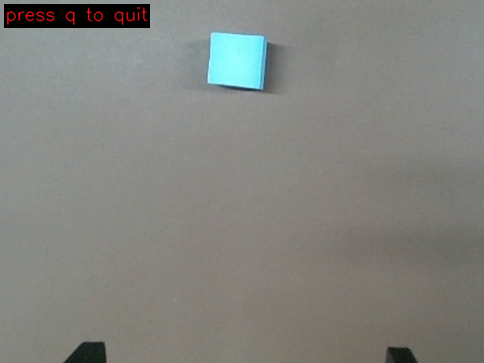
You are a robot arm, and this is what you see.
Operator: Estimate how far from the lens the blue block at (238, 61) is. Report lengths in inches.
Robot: 21.3 in
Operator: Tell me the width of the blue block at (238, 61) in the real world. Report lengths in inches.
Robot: 2.6 in
